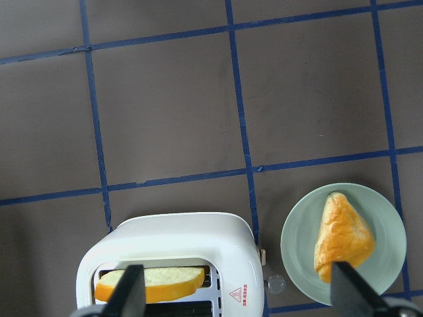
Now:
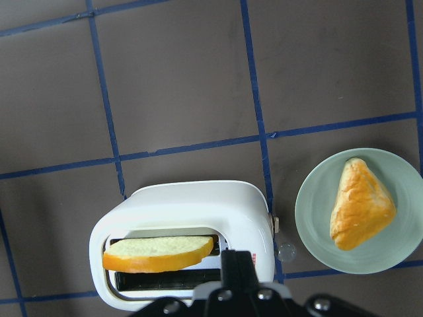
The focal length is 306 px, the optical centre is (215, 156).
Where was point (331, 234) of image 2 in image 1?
[315, 267]
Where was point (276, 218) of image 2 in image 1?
[263, 250]
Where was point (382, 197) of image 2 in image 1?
[362, 229]
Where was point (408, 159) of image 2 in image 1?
[384, 194]
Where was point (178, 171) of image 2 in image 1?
[166, 202]
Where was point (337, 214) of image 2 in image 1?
[320, 246]
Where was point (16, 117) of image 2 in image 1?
[3, 144]
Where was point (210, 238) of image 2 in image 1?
[202, 269]
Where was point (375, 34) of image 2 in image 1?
[351, 80]
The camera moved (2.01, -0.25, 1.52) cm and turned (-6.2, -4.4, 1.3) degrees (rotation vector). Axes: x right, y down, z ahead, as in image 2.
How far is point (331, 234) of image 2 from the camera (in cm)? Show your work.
Same point in image 1: (315, 267)
Lens distortion: small
With the camera's turn undone = (315, 267) rotated by (6.2, 4.4, -1.3) degrees = (340, 231)
Disparity in x = 340 - 331 = 9 px, too small to triangulate
Estimated depth ≈ 47.0 cm
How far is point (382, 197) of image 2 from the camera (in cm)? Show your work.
Same point in image 1: (362, 229)
Lens distortion: small
With the camera's turn undone = (362, 229) rotated by (6.2, 4.4, -1.3) degrees = (390, 193)
Disparity in x = 390 - 382 = 8 px, too small to triangulate
Estimated depth ≈ 44.5 cm
